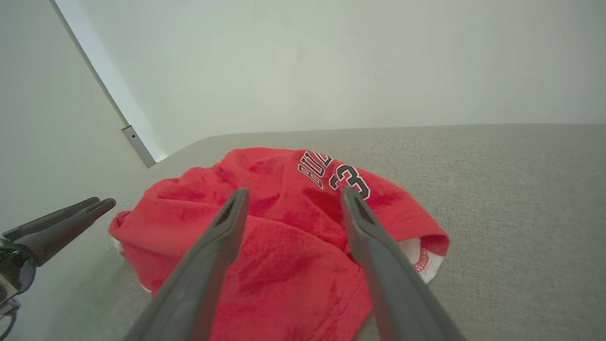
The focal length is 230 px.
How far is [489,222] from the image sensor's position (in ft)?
0.589

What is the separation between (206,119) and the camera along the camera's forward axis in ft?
2.725

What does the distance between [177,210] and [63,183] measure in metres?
0.928

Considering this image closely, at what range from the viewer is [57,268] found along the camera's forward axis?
0.298 metres

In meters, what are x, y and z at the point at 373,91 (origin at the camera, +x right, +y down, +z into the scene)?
(0.155, -0.222, 0.528)

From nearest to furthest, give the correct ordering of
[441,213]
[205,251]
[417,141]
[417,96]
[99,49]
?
1. [205,251]
2. [441,213]
3. [417,141]
4. [417,96]
5. [99,49]

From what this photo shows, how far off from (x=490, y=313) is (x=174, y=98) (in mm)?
1018

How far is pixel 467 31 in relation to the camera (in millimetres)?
400

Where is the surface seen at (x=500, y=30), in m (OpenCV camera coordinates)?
(0.330, -0.269, 0.378)

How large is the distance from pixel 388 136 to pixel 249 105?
0.496 metres

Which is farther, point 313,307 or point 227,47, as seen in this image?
point 227,47

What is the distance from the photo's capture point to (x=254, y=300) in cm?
16.9

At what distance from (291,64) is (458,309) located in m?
0.598

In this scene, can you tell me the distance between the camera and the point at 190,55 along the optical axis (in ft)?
2.329

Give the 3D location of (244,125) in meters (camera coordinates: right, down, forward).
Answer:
(-0.199, -0.207, 0.765)

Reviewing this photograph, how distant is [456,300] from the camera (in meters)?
0.143

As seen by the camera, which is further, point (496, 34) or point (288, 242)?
point (496, 34)

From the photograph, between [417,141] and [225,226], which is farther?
[417,141]

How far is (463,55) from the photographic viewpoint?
420 millimetres

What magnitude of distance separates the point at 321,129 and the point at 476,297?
55.0 cm

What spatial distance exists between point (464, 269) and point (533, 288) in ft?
0.123

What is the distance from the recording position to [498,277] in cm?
14.7

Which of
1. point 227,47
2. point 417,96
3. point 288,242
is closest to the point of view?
point 288,242
